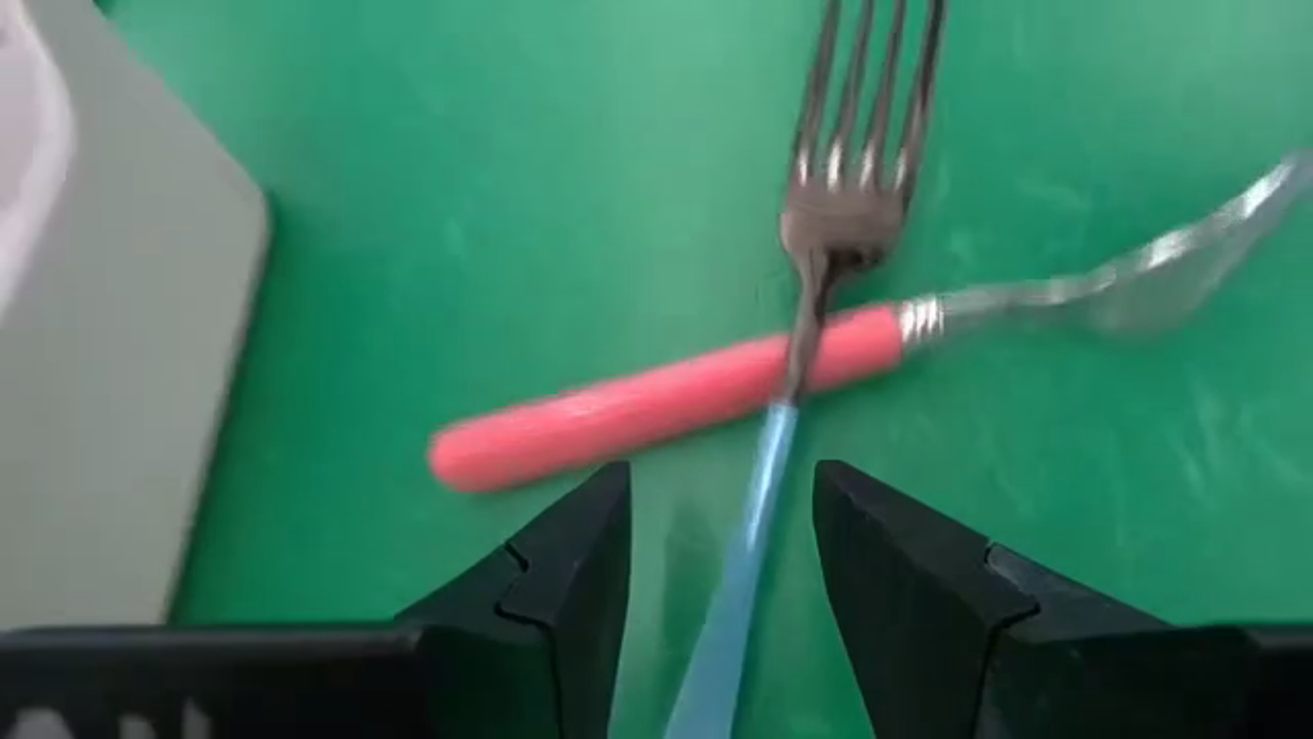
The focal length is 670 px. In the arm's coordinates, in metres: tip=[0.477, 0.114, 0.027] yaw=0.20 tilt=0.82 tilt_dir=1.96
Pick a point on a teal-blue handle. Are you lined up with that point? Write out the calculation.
Teal-blue handle: pixel (741, 559)
Where the gripper would land if it went straight down: (739, 526)
Gap right in the picture ~ 0.000 m
Gap up in the picture ~ -0.006 m
Picture right, in the arm's axes = (cos(yaw), sin(yaw)) = (cos(0.20), sin(0.20)) = (0.980, 0.199)
Picture up, in the arm's axes = (-sin(yaw), cos(yaw)) = (-0.199, 0.980)
Move = gap right * picture right + gap up * picture up = 0.000 * (0.980, 0.199) + (-0.006) * (-0.199, 0.980) = (0.001, -0.006) m
New position = tip + move = (0.477, 0.114) + (0.001, -0.006) = (0.478, 0.108) m
Distance to move = sqrt(0.001**2 + (-0.006)**2) = 0.006 m
Lined up (within 0.02 m)? 0.006 < 0.02, so yes
